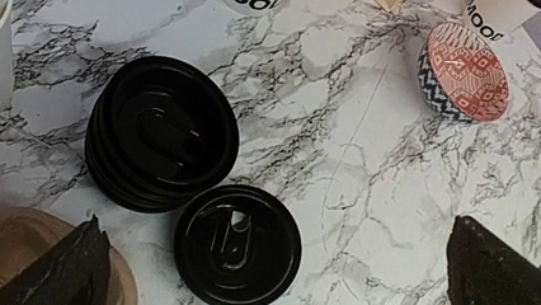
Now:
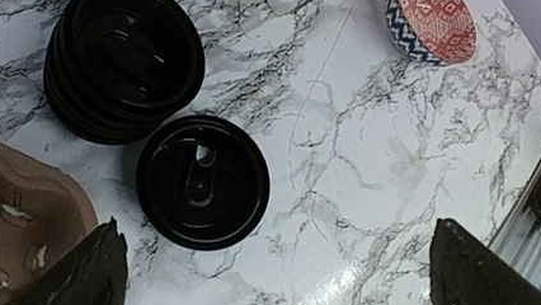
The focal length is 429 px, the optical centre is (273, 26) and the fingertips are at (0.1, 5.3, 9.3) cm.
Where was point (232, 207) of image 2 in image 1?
[265, 269]
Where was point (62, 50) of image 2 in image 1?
[101, 129]
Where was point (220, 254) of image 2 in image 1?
out of view
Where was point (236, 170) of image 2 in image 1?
[270, 234]
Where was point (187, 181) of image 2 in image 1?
[222, 245]
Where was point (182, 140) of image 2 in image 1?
[218, 206]
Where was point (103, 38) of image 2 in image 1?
[141, 116]
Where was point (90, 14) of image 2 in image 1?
[128, 93]
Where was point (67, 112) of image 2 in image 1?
[107, 184]
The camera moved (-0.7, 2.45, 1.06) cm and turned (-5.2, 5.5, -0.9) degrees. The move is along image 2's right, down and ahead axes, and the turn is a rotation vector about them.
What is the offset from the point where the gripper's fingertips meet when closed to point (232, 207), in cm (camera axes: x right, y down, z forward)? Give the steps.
Same point in image 1: (265, 269)
Lens distortion: too large to triangulate
Depth by eye ≈ 27.3 cm
Right of the camera ≈ -2.8 cm
Down from the camera ≈ 12.2 cm
From the fingertips = (right, down, depth) - fingertips = (-2.8, 12.2, 27.3) - (0.1, 5.3, 9.3) = (-2.9, 6.9, 18.0) cm
Between the fingers? no
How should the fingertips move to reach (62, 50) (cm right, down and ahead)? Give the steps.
Same point in image 1: (101, 129)
Lens distortion: too large to triangulate
Depth by eye ≈ 20.2 cm
Right of the camera ≈ -10.8 cm
Down from the camera ≈ 1.2 cm
From the fingertips = (right, down, depth) - fingertips = (-10.8, 1.2, 20.2) - (0.1, 5.3, 9.3) = (-10.9, -4.1, 10.9) cm
Between the fingers? no
